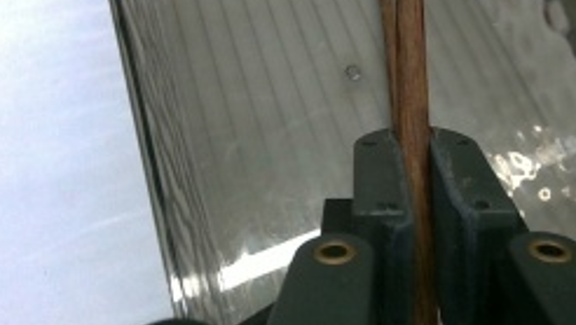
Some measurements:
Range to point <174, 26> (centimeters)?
23.6 centimeters

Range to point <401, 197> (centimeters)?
8.2 centimeters

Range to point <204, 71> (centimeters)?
22.6 centimeters

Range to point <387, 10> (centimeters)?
23.0 centimeters

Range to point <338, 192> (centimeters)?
20.1 centimeters

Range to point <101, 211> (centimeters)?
20.7 centimeters

